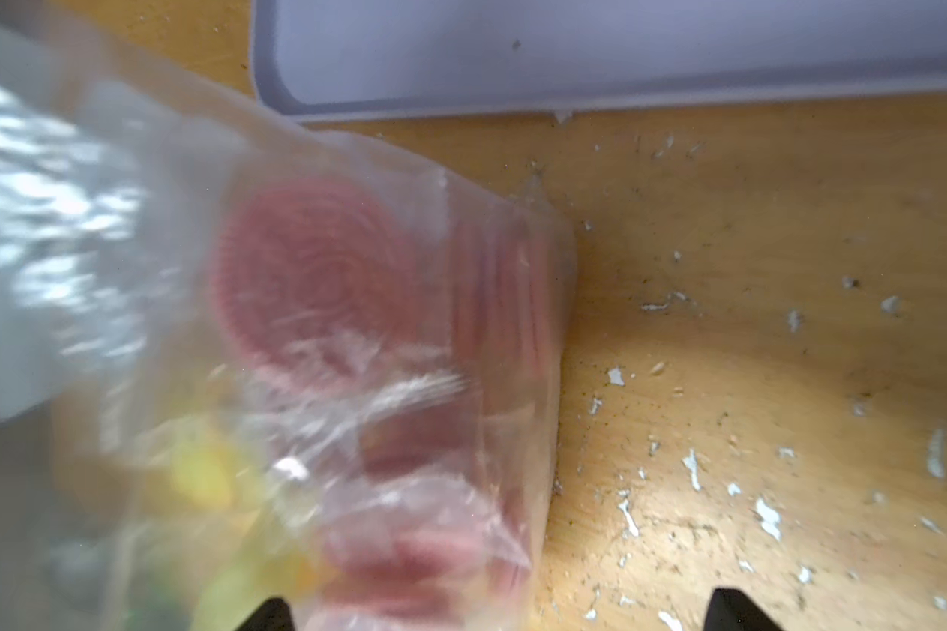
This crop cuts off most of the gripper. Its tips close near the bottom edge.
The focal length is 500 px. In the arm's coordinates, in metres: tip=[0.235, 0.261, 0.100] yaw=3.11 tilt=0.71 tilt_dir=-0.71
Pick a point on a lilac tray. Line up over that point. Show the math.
Lilac tray: at (434, 0)
Spot straight below the gripper: (647, 485)
Offset right in the picture ≈ -0.091 m
Offset up in the picture ≈ 0.177 m
Picture right, in the arm's axes = (cos(yaw), sin(yaw)) = (cos(3.11), sin(3.11)) = (-1.000, 0.032)
Picture up, in the arm's axes = (-sin(yaw), cos(yaw)) = (-0.032, -1.000)
Move = offset right × picture right + offset up × picture up = -0.091 × (-1.000, 0.032) + 0.177 × (-0.032, -1.000) = (0.085, -0.180) m
New position = tip + move = (0.235, 0.261) + (0.085, -0.180) = (0.320, 0.081) m
Distance to move = √(0.085² + (-0.180)²) = 0.199 m
Lined up before moving (within 0.02 m)? 0.199 ≥ 0.02, so no
